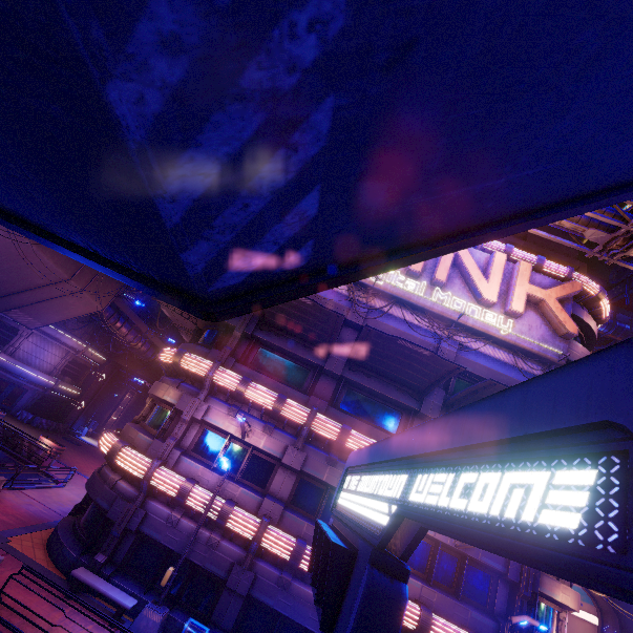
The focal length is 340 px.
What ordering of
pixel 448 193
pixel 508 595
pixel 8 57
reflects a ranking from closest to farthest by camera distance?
1. pixel 8 57
2. pixel 448 193
3. pixel 508 595

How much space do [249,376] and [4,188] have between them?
14921mm

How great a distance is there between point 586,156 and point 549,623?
19722 mm

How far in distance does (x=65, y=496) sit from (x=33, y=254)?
14.5 m

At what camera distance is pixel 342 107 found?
1.30 metres

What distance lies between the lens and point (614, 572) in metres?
0.80

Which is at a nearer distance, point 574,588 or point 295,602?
point 295,602

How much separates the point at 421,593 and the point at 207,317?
52.9ft

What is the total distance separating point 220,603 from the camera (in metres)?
13.0

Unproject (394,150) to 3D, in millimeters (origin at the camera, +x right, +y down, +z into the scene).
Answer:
(369, -794, 1603)

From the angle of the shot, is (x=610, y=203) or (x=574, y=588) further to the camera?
(x=574, y=588)

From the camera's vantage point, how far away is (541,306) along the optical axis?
1782 cm

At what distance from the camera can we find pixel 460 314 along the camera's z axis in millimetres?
17297

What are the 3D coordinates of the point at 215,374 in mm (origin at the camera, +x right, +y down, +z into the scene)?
(-4684, 2656, 15469)

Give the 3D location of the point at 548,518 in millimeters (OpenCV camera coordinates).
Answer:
(726, 632, 1083)

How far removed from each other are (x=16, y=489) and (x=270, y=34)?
81.6 feet

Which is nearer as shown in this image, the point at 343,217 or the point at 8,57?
the point at 8,57

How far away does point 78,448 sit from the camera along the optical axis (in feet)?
111

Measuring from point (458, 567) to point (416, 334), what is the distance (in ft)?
33.5

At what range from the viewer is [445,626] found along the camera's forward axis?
40.3 ft

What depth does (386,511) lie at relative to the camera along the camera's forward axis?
262 centimetres

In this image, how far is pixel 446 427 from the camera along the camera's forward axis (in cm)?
205

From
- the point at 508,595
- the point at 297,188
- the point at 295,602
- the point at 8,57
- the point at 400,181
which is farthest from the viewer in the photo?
the point at 508,595
